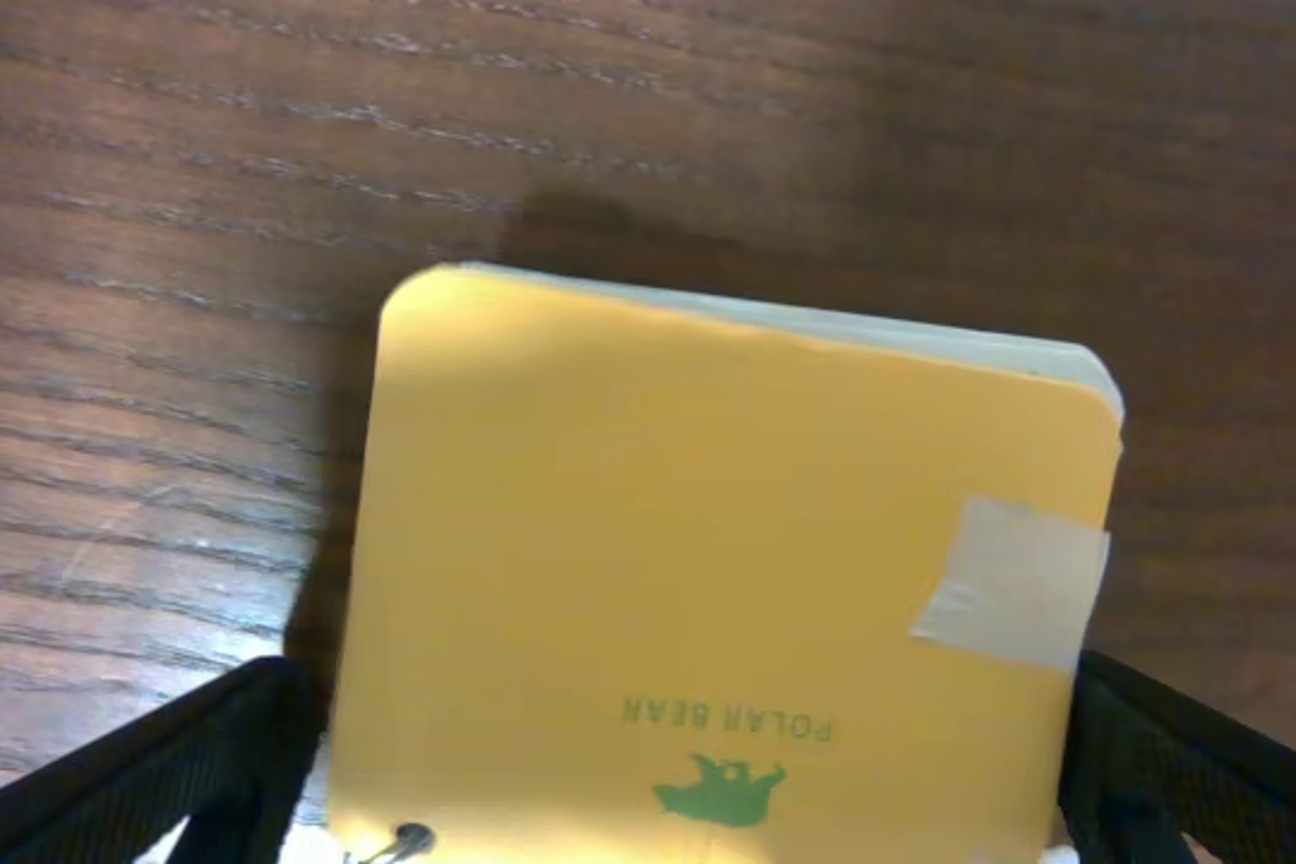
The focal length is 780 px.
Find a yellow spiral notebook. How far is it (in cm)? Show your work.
Location: (733, 541)
Endpoints: (356, 553), (1078, 640)
Apparent span = √((1078 − 356)² + (640 − 553)²) = 727 px
Real span ≈ 7.6 cm
Depth = focal length × real span / apparent span = 780 × 7.6 / 727 = 8.2 cm
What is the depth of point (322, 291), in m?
0.092
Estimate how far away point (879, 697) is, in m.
0.082
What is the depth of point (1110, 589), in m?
0.103
